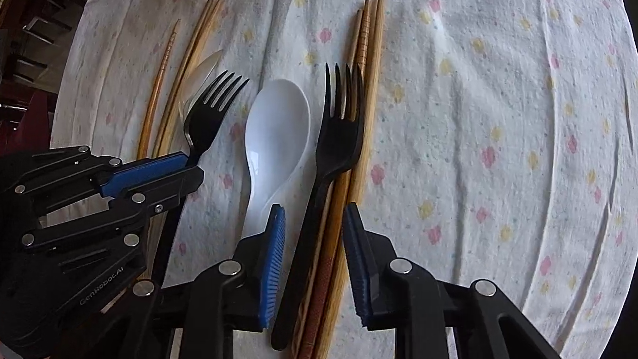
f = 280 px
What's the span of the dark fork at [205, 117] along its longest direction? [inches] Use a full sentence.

From one end to the other, the dark fork at [205, 117] is roughly 2 in.

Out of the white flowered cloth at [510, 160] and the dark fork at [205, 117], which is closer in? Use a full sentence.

From the camera's viewpoint, the closer of the white flowered cloth at [510, 160] and the dark fork at [205, 117] is the white flowered cloth.

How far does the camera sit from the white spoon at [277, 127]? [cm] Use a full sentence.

The depth of the white spoon at [277, 127] is 16 cm.

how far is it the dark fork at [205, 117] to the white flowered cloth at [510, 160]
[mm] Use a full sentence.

The direct distance between the dark fork at [205, 117] and the white flowered cloth at [510, 160] works out to 174 mm.

